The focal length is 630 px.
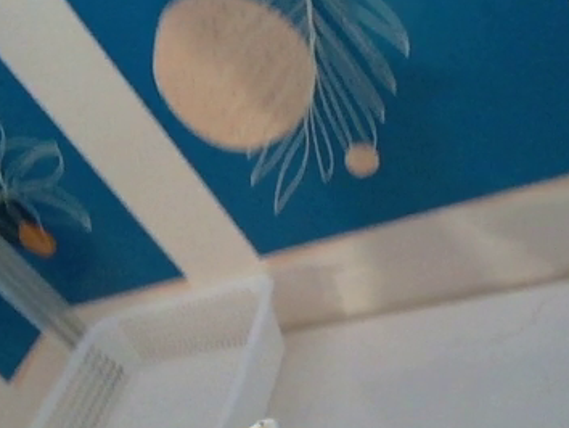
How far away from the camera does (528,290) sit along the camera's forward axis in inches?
27.29

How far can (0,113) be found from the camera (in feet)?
2.45

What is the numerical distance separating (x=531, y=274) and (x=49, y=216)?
0.61m

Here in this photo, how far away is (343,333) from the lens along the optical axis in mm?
799

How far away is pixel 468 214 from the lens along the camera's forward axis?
2.184 feet

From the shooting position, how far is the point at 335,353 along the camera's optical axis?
0.78 metres

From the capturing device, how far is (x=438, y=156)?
631 mm

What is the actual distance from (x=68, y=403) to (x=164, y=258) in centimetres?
25.1

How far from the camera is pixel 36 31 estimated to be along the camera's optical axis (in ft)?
2.16

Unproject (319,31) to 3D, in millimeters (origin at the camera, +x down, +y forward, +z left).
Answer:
(-164, 578, -31)

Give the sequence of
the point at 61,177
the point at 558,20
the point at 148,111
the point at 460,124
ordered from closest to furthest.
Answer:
the point at 558,20
the point at 460,124
the point at 148,111
the point at 61,177

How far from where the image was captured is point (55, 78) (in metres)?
0.69

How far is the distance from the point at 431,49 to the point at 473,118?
79 mm

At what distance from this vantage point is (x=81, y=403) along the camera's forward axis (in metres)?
0.88

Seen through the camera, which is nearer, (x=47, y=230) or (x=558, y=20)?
(x=558, y=20)

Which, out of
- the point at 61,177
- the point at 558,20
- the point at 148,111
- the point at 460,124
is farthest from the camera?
the point at 61,177

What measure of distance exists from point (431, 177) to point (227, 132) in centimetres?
21.8

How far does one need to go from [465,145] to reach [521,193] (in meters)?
0.08

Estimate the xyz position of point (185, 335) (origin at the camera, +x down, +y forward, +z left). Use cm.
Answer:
(17.8, 91.5, 14.5)

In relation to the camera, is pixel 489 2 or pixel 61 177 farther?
pixel 61 177

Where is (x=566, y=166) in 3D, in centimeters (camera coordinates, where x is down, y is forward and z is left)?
(-4.4, 60.0, -26.5)

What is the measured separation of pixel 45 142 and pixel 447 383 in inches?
21.21

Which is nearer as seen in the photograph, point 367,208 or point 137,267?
point 367,208
